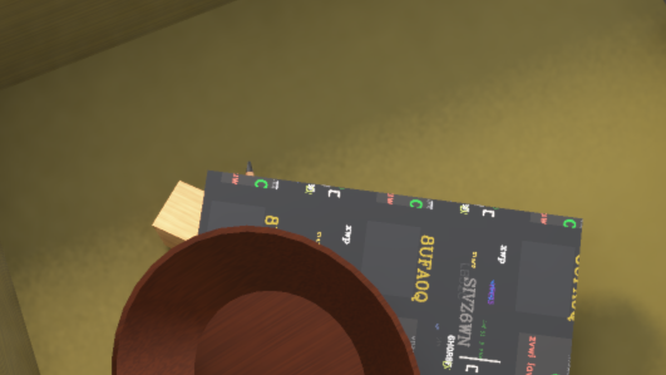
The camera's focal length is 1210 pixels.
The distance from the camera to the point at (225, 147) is 747 mm.
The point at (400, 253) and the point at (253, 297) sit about 90 mm from each other.
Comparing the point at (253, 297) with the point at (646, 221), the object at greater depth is the point at (646, 221).
